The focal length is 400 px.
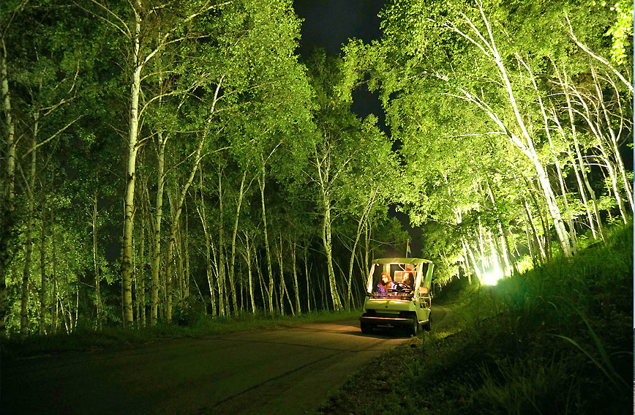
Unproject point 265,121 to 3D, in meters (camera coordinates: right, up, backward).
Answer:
(-2.38, 3.93, -18.02)

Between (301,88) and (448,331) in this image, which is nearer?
(448,331)

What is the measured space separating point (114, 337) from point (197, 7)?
37.0ft

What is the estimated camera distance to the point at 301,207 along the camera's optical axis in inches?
1385

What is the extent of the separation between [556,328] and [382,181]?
2536cm

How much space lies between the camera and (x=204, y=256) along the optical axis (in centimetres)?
4225

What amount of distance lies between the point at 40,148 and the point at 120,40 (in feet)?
38.6

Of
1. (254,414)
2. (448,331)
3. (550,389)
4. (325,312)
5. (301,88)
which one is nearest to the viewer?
(550,389)

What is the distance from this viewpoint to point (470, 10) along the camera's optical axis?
16766mm

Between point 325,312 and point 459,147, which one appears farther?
point 325,312

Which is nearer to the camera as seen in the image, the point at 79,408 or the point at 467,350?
the point at 79,408

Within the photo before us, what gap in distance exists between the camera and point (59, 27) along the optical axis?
14.0 metres

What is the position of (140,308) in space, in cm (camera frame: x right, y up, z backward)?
(-1066, -607, -2378)

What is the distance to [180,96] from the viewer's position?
61.5 ft

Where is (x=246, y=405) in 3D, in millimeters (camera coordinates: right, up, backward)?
(-941, -2634, -5277)

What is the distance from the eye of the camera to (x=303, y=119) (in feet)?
67.6

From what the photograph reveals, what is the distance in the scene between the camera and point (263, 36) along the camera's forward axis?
55.3ft

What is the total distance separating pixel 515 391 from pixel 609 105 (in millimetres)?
22009

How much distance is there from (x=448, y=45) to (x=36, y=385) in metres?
17.7

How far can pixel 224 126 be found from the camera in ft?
55.4

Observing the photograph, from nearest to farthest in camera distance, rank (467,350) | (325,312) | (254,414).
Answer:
(254,414)
(467,350)
(325,312)

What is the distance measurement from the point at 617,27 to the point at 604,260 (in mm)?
5962

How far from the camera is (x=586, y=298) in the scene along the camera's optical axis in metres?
5.61
